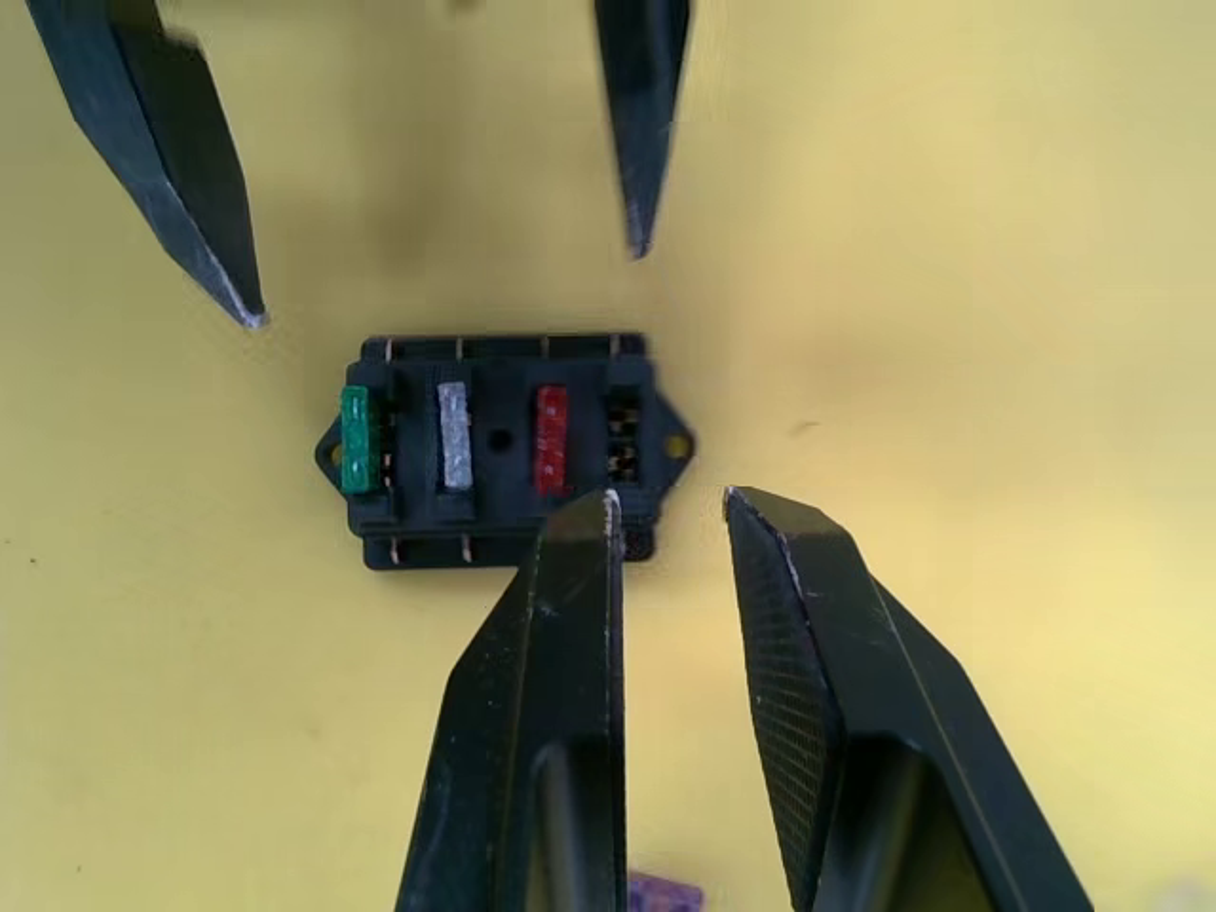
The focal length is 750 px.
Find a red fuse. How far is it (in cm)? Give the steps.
Position in the image: (551, 398)
Endpoints: (549, 495), (552, 387)
Span in the image = sqrt((552 - 549)^2 + (495 - 387)^2) = 108 px
Real span ≈ 2.1 cm
Depth = focal length * real span / span in the image = 750 * 2.1 / 108 = 14.6 cm
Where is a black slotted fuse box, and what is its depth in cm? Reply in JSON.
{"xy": [462, 437], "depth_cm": 14.6}
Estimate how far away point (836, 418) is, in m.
0.177
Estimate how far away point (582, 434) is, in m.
0.153
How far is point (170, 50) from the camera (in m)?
0.120
